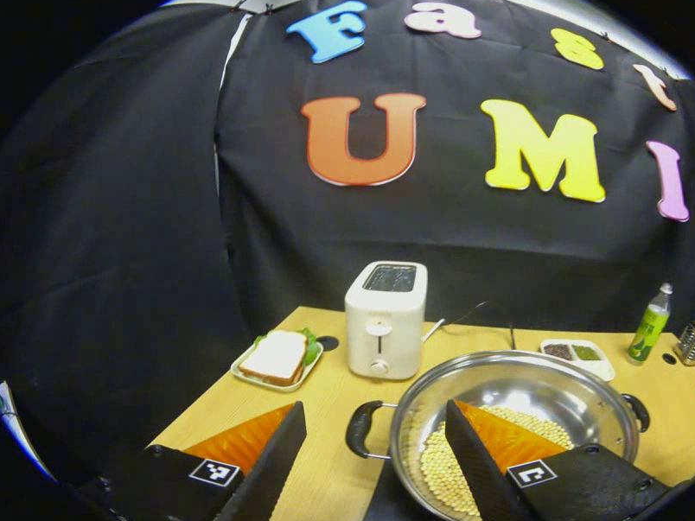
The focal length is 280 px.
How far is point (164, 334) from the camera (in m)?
0.512
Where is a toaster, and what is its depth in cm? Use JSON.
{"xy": [385, 320], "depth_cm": 38.5}
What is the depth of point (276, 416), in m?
0.118
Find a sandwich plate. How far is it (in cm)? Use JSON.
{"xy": [283, 385], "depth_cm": 37.8}
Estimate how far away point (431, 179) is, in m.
0.597
